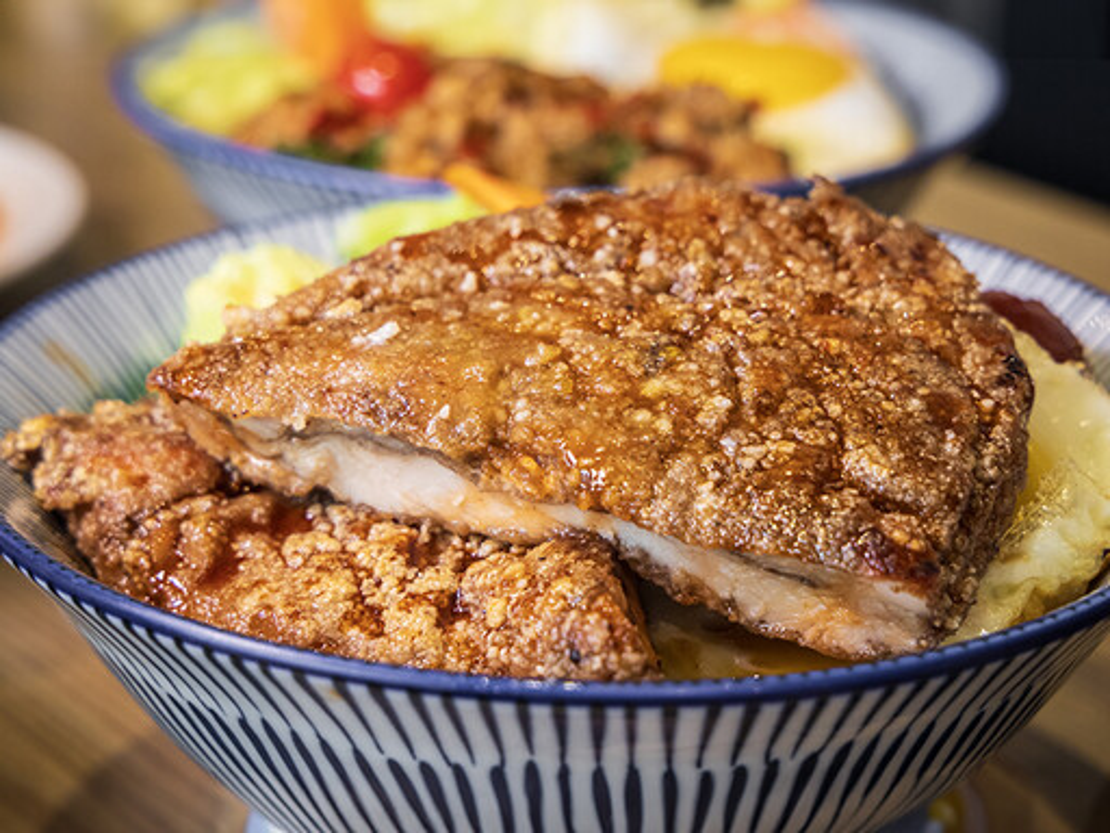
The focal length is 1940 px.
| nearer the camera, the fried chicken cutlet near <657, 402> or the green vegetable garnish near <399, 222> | the fried chicken cutlet |
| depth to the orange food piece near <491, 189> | 0.370 m |
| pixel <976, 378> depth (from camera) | 0.278 m |
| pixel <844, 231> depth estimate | 0.301 m |
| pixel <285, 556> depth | 0.281 m |
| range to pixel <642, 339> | 0.278 m |
